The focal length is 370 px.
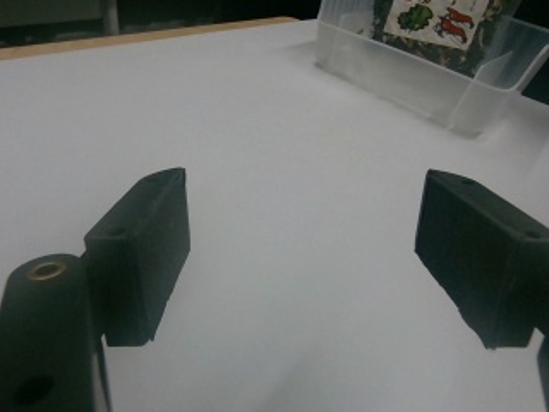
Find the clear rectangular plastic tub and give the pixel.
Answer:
[438,72]

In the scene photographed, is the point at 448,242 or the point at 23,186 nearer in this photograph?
the point at 448,242

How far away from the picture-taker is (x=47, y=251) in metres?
0.180

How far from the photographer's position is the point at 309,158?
289 mm

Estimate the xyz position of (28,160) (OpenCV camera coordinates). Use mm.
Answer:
(-150, -28, 228)

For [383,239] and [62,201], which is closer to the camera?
[62,201]

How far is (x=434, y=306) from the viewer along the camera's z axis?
199mm

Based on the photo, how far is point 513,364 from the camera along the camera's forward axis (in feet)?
0.588

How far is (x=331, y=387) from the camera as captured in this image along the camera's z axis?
0.155 meters

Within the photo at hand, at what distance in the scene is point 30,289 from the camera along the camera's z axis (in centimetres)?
6.2

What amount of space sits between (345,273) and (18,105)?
0.259m

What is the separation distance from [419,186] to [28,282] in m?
0.274

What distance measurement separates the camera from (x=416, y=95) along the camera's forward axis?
1.251ft

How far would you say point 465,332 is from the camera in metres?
0.189

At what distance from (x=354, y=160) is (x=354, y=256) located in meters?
0.108

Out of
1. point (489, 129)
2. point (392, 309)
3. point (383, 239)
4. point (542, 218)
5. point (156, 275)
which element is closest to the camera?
point (156, 275)

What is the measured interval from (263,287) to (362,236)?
3.08 inches

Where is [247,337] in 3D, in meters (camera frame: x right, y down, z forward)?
(-0.012, 0.058, 0.166)
